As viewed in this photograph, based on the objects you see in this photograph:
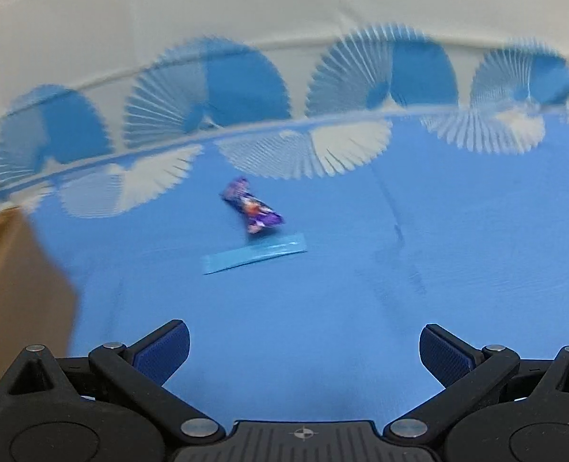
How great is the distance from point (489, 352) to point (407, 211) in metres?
0.315

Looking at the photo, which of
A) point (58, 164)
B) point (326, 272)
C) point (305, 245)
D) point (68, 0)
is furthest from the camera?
point (58, 164)

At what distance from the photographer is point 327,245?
0.365 metres

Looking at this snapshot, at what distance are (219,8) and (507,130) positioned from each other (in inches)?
19.53

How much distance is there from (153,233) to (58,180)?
11.99 inches

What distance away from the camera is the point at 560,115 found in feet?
1.661

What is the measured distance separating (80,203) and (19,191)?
0.195 meters

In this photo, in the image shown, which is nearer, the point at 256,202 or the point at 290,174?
the point at 256,202

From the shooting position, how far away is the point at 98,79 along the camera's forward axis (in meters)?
0.485

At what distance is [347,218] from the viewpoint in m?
0.391

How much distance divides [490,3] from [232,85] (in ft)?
1.587

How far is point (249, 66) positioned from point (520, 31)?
50.7 centimetres

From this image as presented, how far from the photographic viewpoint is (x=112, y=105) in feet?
1.677

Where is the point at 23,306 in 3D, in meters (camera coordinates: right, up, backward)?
(-0.237, -0.065, -0.253)

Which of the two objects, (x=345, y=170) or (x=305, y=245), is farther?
(x=345, y=170)

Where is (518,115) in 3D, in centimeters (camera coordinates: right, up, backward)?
(41.2, 21.1, -50.9)

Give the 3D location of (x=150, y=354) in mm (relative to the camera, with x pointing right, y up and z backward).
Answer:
(-43, -38, -102)

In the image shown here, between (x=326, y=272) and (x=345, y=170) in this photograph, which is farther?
(x=345, y=170)

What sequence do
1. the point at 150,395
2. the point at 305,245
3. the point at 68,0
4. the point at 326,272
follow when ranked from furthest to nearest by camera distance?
the point at 68,0
the point at 305,245
the point at 326,272
the point at 150,395

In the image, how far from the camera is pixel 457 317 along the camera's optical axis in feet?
0.901

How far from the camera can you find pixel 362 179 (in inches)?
17.27

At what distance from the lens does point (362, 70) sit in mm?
526

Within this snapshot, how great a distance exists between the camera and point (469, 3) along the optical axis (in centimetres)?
46.2
